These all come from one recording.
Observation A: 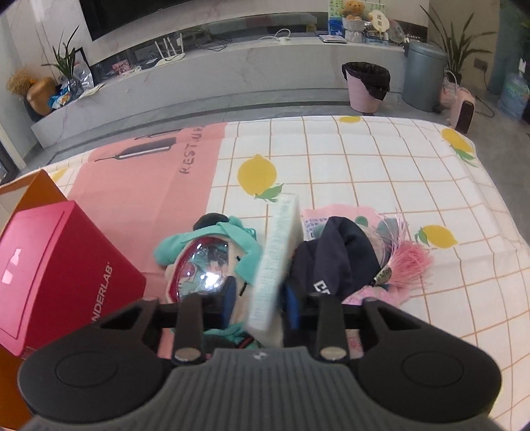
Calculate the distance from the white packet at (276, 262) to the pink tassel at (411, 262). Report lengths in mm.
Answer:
About 123 mm.
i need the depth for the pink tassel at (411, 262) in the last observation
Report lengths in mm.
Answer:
About 176 mm.
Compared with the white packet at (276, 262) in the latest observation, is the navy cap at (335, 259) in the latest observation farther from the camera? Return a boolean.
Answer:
True
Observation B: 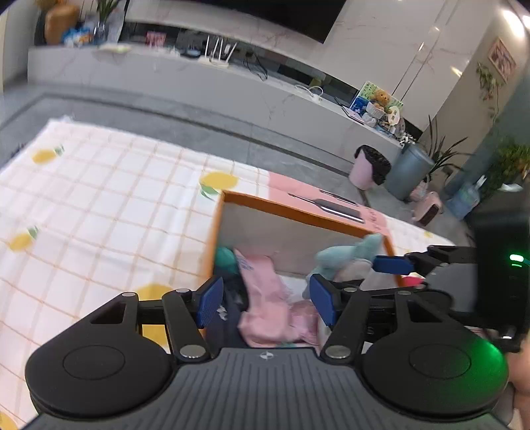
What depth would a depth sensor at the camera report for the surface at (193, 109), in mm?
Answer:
About 1404 mm.
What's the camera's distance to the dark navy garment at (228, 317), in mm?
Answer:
About 215 mm.
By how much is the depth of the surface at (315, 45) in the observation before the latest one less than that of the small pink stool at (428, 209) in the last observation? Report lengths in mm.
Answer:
325 mm.
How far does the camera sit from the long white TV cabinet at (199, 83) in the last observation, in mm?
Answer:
About 1317 mm.
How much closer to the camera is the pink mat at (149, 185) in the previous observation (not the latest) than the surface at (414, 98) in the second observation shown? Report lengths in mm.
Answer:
1220 mm.
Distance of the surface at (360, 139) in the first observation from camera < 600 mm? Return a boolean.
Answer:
True
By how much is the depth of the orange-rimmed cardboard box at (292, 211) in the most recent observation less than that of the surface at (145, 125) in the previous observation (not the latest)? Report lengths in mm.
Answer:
1099 mm.
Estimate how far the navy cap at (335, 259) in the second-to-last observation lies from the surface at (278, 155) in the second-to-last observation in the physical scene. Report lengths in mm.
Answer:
About 185 mm.
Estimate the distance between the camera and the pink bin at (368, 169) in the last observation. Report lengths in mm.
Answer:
About 1366 mm.
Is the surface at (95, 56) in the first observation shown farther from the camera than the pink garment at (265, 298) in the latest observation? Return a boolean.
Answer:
True
